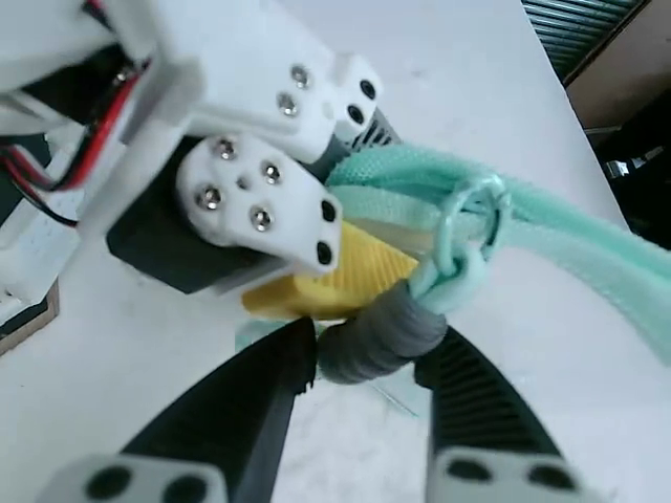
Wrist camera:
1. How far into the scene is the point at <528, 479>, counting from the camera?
It's 7.7 cm away.
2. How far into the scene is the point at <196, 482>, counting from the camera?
It's 7.4 cm away.
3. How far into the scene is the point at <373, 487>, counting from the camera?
It's 27.7 cm away.
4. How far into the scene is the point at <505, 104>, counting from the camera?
It's 46.3 cm away.
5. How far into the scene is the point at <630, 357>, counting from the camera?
It's 40.4 cm away.
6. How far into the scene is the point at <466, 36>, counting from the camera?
It's 47.8 cm away.
